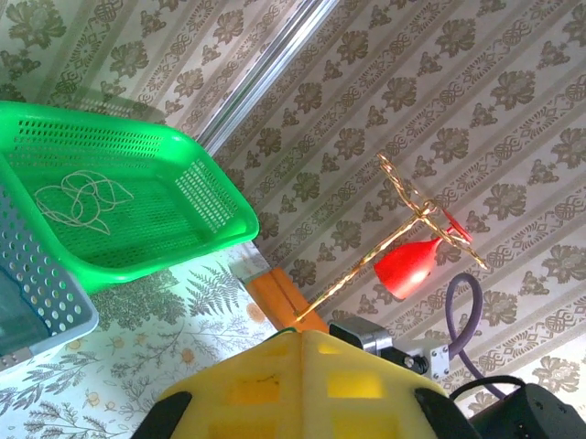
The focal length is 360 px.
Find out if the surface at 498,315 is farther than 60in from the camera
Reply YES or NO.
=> NO.
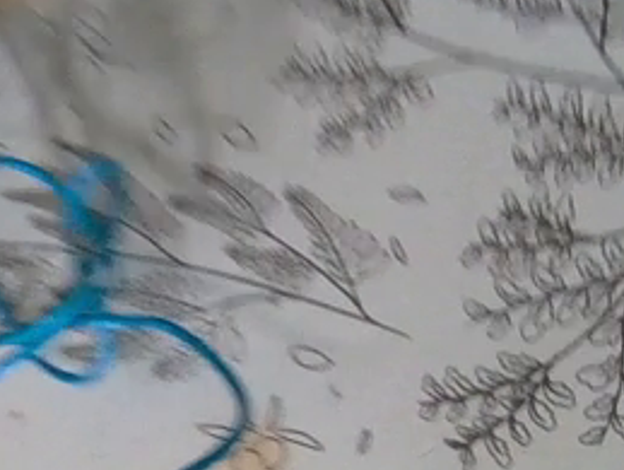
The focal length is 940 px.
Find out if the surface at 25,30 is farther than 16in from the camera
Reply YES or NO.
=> NO.
